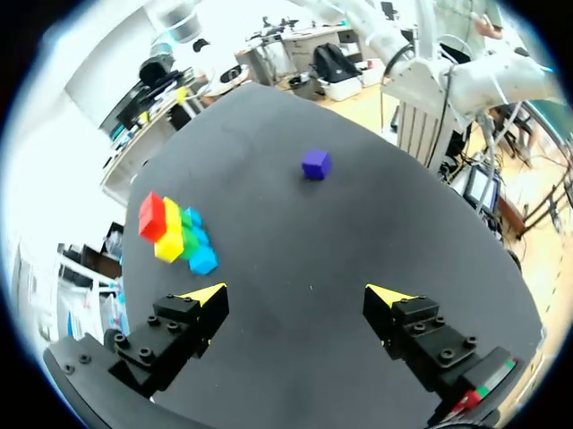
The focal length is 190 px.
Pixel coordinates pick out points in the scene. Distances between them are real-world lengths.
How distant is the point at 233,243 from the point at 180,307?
21.4cm

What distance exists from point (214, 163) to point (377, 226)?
0.362 m

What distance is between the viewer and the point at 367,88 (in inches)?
63.94

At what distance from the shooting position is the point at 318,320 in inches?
7.36

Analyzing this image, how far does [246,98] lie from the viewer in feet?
1.731

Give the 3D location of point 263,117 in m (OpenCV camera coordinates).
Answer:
(-0.079, -0.254, 0.420)

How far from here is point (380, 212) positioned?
0.728 ft

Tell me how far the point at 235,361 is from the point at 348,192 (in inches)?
10.91

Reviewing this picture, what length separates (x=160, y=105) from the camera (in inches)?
65.77

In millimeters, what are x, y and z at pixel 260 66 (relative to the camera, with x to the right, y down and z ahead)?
(-498, -2161, 1995)

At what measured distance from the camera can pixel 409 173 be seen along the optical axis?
23.1cm

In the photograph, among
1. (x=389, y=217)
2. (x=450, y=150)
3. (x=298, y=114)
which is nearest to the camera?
(x=389, y=217)

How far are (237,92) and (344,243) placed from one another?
2.344ft

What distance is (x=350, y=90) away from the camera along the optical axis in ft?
5.031

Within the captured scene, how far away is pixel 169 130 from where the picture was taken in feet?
7.626

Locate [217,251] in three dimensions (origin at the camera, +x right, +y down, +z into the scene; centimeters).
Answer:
(-12.2, 5.1, 27.4)

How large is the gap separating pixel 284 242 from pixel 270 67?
2.819 meters

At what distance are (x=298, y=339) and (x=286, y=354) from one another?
2.5cm

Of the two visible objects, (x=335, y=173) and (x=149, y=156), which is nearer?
(x=335, y=173)

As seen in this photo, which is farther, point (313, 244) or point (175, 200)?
point (175, 200)

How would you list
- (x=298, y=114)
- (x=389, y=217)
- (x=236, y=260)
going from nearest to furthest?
1. (x=389, y=217)
2. (x=236, y=260)
3. (x=298, y=114)

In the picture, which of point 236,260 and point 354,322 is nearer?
point 354,322

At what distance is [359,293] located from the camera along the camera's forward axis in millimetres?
187
